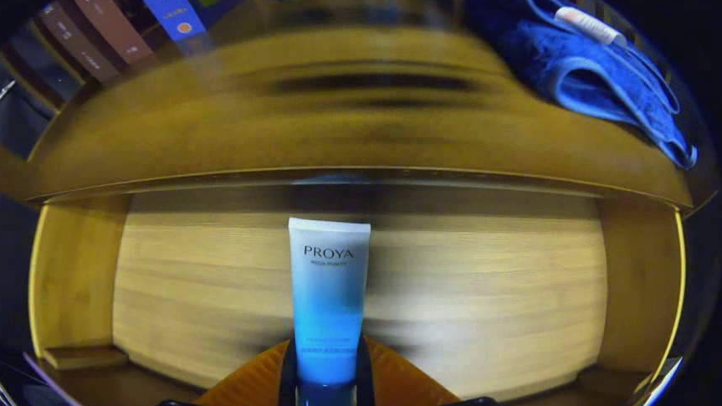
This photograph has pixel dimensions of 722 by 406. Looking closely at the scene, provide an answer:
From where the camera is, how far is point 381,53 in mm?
127

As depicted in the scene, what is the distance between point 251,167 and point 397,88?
74 mm

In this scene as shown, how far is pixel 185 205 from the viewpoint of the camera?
0.21 metres

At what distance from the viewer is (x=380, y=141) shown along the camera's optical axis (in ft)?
0.33

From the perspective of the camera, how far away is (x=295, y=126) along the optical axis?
10.4cm

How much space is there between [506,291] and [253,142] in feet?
0.64

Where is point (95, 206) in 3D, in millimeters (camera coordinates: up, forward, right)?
(8, 168, -247)

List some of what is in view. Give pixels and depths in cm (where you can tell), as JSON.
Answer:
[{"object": "countertop", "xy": [306, 124], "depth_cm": 10.4}, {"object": "open drawer", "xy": [366, 291]}, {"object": "small white tube", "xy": [589, 25]}, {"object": "blue tube", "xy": [328, 308], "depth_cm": 9.8}, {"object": "folded blue towel", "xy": [582, 65]}]

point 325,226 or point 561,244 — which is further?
point 561,244

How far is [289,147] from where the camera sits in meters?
0.10

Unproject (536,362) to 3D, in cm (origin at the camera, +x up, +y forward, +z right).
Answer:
(-13.2, 14.3, 14.3)

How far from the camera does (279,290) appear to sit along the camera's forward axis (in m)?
0.18

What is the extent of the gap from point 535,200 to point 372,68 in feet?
0.59

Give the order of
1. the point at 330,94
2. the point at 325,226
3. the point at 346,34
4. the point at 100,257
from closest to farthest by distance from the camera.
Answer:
1. the point at 325,226
2. the point at 330,94
3. the point at 346,34
4. the point at 100,257

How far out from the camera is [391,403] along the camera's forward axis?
0.205ft

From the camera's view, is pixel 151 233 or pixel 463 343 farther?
pixel 151 233

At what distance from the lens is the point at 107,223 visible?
7.23 inches

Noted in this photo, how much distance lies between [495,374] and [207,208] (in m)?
0.28
